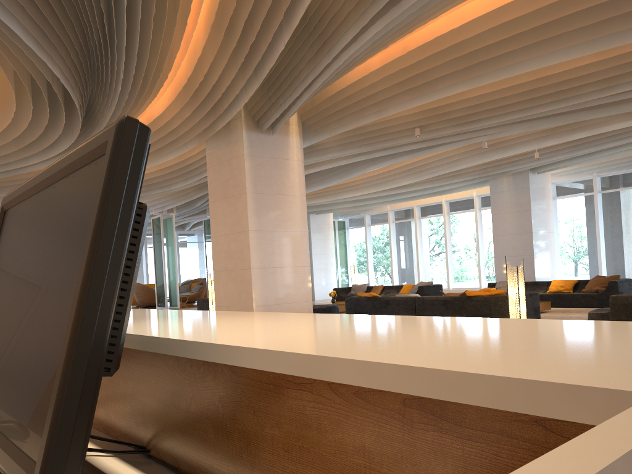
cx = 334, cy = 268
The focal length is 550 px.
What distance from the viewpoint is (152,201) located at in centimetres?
1792

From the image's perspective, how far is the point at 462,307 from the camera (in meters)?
8.99

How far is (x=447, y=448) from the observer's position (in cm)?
42

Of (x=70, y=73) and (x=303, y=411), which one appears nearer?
(x=303, y=411)

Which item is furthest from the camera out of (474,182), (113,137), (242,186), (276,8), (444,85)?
(474,182)

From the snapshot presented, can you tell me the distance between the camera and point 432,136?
1006 centimetres

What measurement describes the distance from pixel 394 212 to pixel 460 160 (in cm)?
897

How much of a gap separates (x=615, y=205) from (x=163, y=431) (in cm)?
1749

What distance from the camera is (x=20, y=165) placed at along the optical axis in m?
10.6

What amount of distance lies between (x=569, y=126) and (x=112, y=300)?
1181cm

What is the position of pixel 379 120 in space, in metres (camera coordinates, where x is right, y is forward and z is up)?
(0.82, 10.11, 2.73)

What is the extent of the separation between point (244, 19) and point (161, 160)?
5.90 m

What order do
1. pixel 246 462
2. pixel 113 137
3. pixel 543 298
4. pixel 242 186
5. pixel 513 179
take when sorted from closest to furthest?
pixel 113 137 < pixel 246 462 < pixel 242 186 < pixel 543 298 < pixel 513 179

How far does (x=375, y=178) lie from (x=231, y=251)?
761 cm

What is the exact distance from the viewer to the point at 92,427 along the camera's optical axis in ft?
3.40

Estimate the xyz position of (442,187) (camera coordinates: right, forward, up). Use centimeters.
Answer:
(342, 1737, 258)

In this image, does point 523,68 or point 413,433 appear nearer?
point 413,433

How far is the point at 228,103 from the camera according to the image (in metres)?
7.78

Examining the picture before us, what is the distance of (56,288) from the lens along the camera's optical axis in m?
0.57

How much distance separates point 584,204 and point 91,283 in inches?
710

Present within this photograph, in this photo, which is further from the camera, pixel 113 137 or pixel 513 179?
pixel 513 179

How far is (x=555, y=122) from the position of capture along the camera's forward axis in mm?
9846

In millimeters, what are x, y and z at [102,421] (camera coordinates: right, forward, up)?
(-421, 993, -278)
